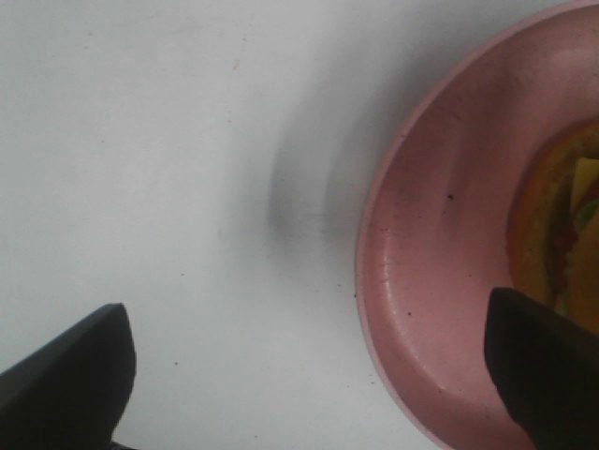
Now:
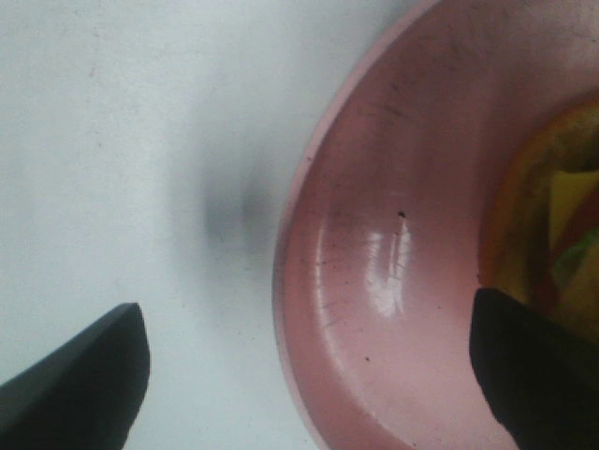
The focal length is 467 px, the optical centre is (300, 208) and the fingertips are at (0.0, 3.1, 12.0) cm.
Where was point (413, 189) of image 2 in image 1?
[461, 178]
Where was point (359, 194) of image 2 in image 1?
[421, 178]
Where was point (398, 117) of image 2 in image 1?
[458, 121]
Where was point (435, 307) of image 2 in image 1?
[467, 274]
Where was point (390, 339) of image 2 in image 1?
[428, 299]
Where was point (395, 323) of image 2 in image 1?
[434, 286]
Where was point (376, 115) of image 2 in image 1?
[443, 118]
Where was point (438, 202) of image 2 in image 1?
[481, 191]
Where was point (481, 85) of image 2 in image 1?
[522, 103]
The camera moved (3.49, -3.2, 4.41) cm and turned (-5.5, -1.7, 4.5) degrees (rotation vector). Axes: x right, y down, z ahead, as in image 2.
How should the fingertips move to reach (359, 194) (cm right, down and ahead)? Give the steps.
In image 1: (421, 178)
Lens distortion: small
Corrected for the turn = (421, 178) rotated by (5.5, 1.7, -4.5) degrees = (433, 122)
Shift in x = 433 - 359 = 74 px
Pixels from centre = 433 - 300 = 133 px
Depth = (focal length × move right - pixels from centre × move ahead) / shift = (467 × 3.49 - 133 × 4.41) / 74 = (1629.83 - 586.53) / 74 = 1043.3 / 74 = 14.1 cm
Right of the camera = (x - centre x) × depth / focal length = (359 - 300) × 14.1 / 467 = 1.8 cm
Down from the camera = (y - centre y) × depth / focal length = (194 - 208) × 14.1 / 467 = -0.4 cm
Offset = (right, down, depth) - fingertips = (1.8, -0.4, 14.1) - (0.0, 3.1, 12.0) = (1.8, -3.5, 2.1) cm
Between the fingers? no
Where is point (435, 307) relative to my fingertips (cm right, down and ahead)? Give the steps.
In image 1: (467, 274)
Lens distortion: small
Corrected for the turn = (467, 274) rotated by (5.5, 1.7, -4.5) degrees = (484, 215)
Shift in y = 215 - 307 = -92 px
Pixels from centre = 215 - 208 = 7 px
Depth = (focal length × move down - pixels from centre × move ahead) / shift = (467 × (-3.2) - 7 × 4.41) / (-92) = (-1494.4 - 30.87) / (-92) = -1525.27 / (-92) = 16.6 cm
Right of the camera = (x - centre x) × depth / focal length = (435 - 300) × 16.6 / 467 = 4.8 cm
Down from the camera = (y - centre y) × depth / focal length = (307 - 208) × 16.6 / 467 = 3.5 cm
Offset = (right, down, depth) - fingertips = (4.8, 3.5, 16.6) - (0.0, 3.1, 12.0) = (4.8, 0.4, 4.6) cm
Between the fingers? no
